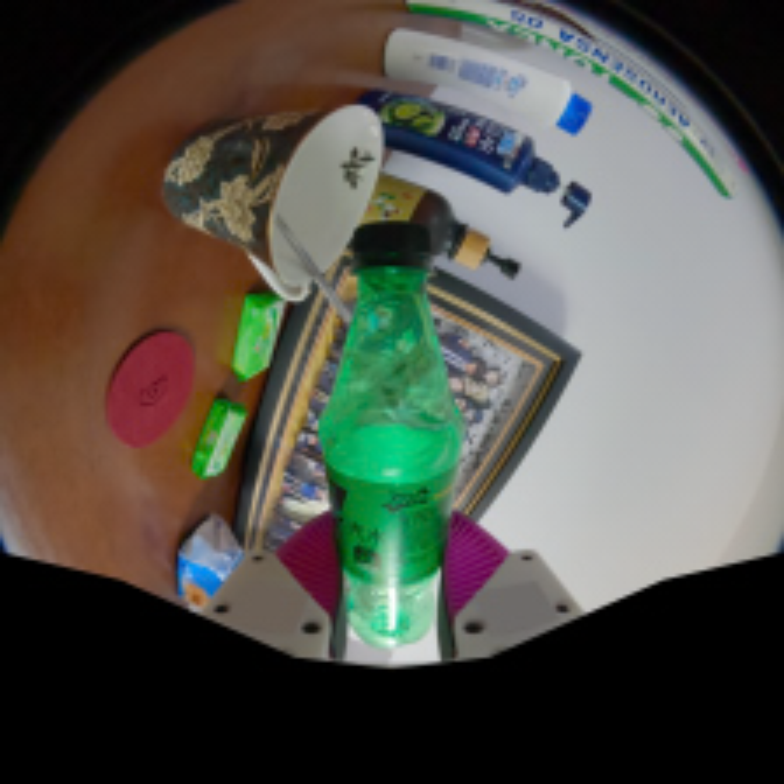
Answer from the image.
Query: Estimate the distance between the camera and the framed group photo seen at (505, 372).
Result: Estimated at 38 cm.
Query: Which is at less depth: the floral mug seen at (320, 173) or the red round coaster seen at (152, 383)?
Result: That would be the floral mug.
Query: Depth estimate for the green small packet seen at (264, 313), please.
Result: I'd estimate 25 cm.
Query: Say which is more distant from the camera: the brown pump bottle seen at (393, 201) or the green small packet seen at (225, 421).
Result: The green small packet lies farther out.
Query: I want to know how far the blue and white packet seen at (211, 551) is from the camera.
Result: Looks like 29 cm.
